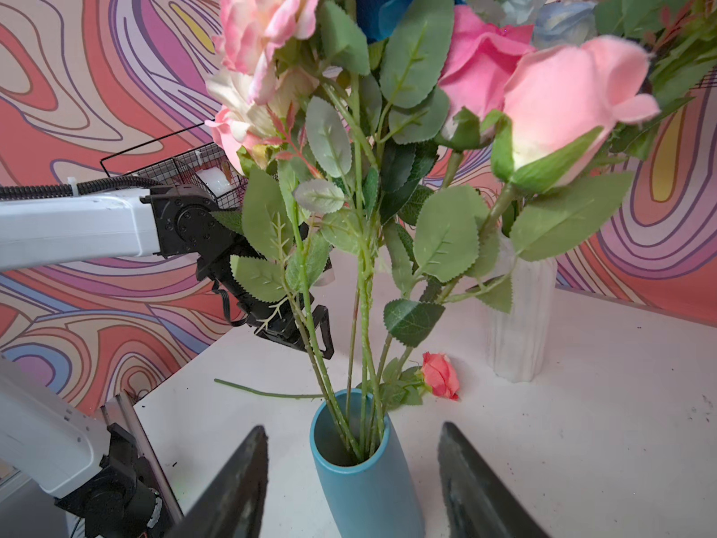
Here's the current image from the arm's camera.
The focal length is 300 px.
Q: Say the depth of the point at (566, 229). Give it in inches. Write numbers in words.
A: Six inches
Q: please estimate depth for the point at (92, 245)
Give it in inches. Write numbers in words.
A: Eleven inches
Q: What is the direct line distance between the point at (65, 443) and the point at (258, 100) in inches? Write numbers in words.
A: Seventeen inches
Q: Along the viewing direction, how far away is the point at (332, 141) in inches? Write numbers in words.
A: Six inches
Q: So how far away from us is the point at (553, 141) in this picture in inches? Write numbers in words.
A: Five inches
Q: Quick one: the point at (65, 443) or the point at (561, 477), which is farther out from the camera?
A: The point at (561, 477)
